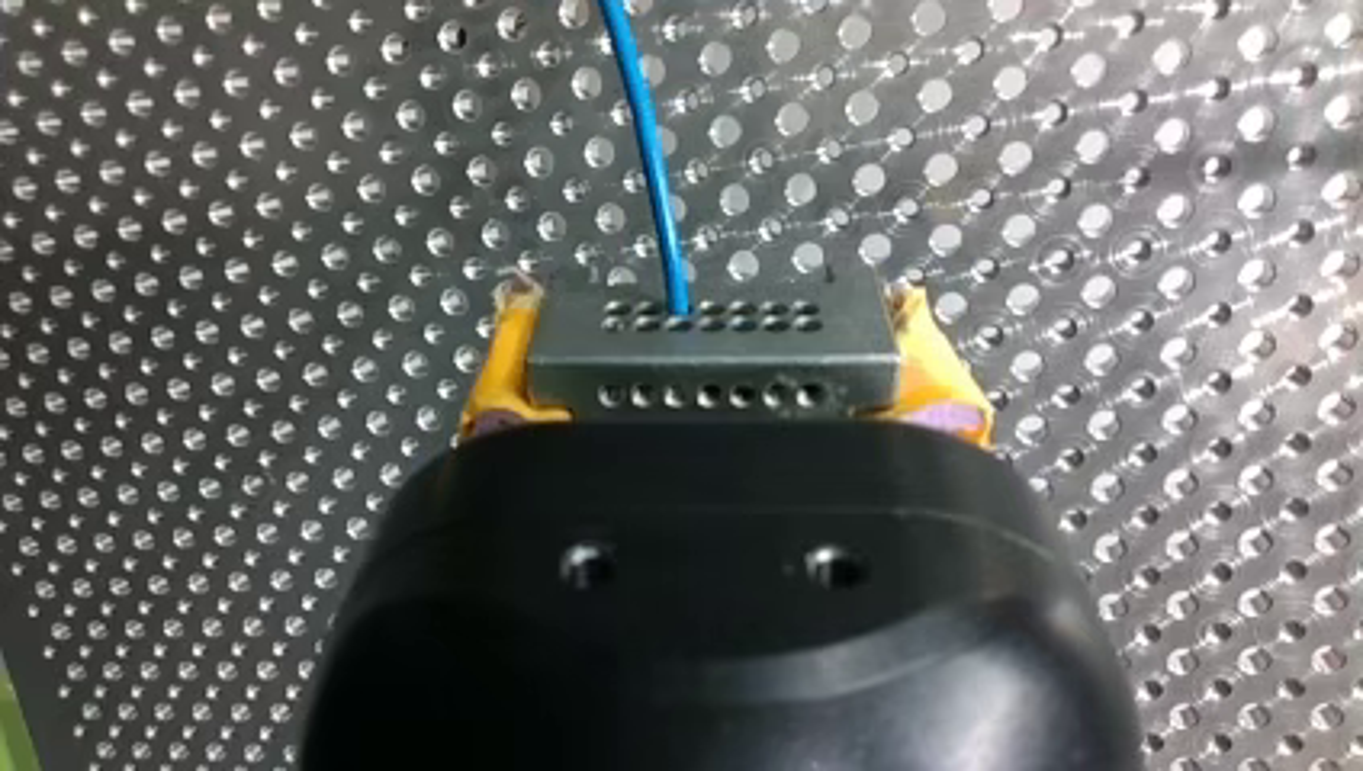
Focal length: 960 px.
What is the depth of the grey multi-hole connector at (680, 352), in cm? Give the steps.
Physical size ≈ 4.3 cm
Endpoints: (527, 362), (893, 339)
Size in the image = sqrt((893 - 527)^2 + (362 - 339)^2) = 367 px
Distance from the camera = focal length * physical size / size in the image = 960 * 4.3 / 367 = 11.2 cm
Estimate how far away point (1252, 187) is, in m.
0.26
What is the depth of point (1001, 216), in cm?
27.5
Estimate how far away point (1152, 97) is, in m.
0.26
